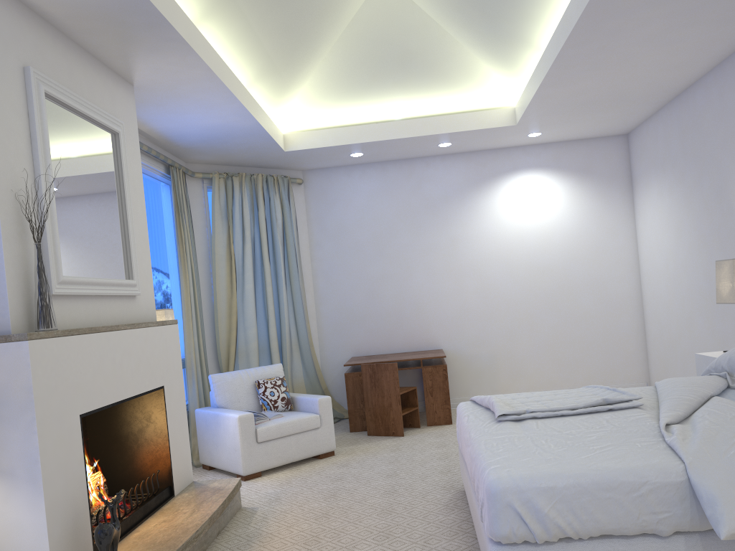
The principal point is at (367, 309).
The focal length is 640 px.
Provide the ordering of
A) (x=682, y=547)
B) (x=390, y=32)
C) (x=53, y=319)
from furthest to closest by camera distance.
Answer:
(x=390, y=32) > (x=53, y=319) > (x=682, y=547)

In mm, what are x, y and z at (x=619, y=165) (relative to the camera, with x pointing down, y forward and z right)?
(-1390, 6120, 2429)

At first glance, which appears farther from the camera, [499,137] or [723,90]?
[499,137]

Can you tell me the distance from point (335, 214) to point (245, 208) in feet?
3.16

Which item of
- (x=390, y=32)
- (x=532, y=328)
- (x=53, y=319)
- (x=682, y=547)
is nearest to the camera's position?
(x=682, y=547)

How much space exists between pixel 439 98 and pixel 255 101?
1.69 m

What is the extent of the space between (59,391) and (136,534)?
2.76ft

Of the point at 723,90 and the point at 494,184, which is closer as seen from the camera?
the point at 723,90

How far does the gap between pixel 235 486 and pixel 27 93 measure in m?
2.21

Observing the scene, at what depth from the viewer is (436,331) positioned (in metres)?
6.28

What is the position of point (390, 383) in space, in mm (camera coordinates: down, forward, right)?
(610, 5250, 193)

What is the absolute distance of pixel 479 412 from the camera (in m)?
3.24

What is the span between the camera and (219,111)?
4278mm

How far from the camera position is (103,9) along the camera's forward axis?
9.05 feet

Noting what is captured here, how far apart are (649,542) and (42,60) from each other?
305 centimetres

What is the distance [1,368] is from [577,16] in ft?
10.4

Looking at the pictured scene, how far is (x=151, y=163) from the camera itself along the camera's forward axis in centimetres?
479

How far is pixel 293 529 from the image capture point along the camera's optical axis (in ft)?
10.7

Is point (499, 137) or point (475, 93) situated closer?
point (475, 93)

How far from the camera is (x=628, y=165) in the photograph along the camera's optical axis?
6.11 metres

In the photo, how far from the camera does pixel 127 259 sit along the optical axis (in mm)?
3363

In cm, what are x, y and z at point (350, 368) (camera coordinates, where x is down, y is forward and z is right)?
(55, 598, -16)

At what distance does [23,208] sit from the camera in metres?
2.51
